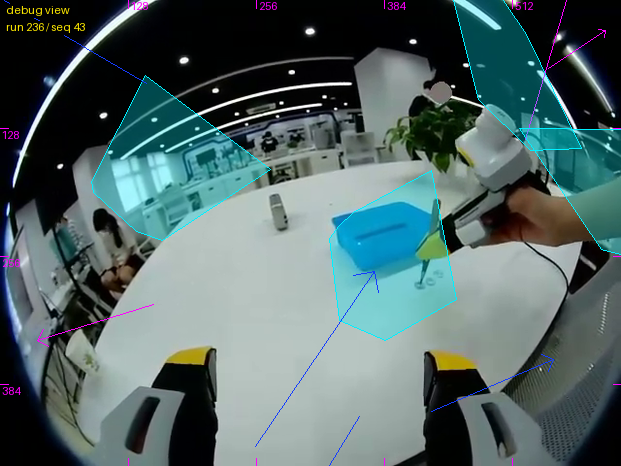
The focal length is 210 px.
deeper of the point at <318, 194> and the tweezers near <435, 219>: point at <318, 194>
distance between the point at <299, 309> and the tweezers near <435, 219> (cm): 20.8
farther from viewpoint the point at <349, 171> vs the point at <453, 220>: point at <349, 171>
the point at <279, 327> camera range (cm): 24.6
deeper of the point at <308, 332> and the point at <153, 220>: point at <153, 220>
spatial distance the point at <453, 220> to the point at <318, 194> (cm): 57.5
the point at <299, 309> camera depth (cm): 26.9
